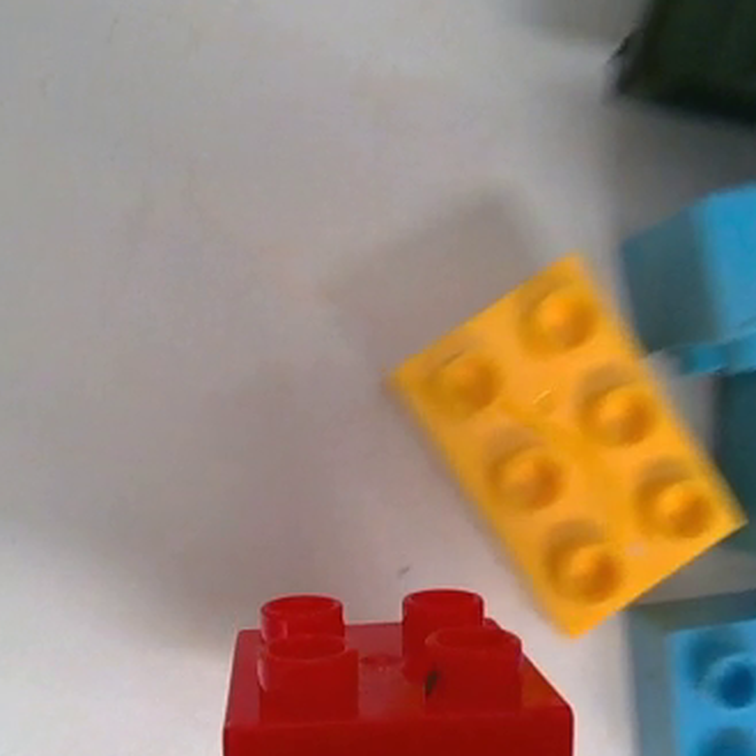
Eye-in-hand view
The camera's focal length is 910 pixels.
Is the yellow lego located at x=552, y=421 under 2 centimetres across?
1: No
2: Yes
1

left or right: which way must the yellow lego located at x=552, y=421 shift to be centred horizontally in the frame?
1: left
2: right
1

